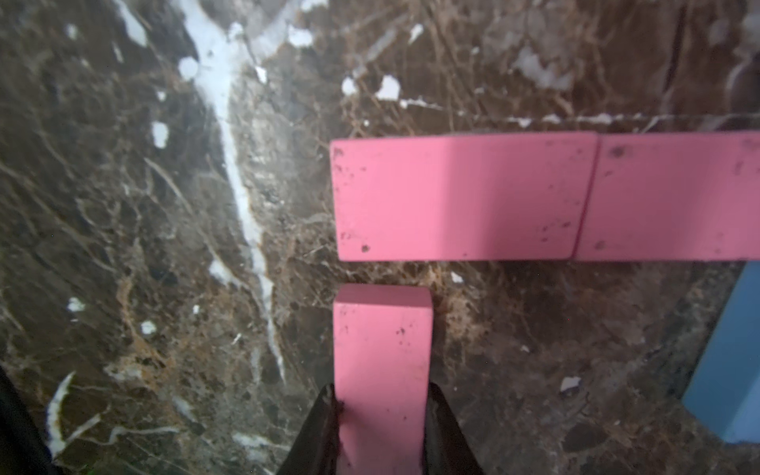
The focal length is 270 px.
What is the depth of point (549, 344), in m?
0.094
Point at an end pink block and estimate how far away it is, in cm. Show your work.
Pixel: (674, 202)
Edge pixels: (667, 133), (668, 259)
Size in the image = sqrt((668 - 667)^2 + (259 - 133)^2) = 126 px
True size ≈ 2.9 cm
Depth = focal length * true size / size in the image = 270 * 2.9 / 126 = 6.2 cm
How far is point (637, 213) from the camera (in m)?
0.064
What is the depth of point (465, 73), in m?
0.068
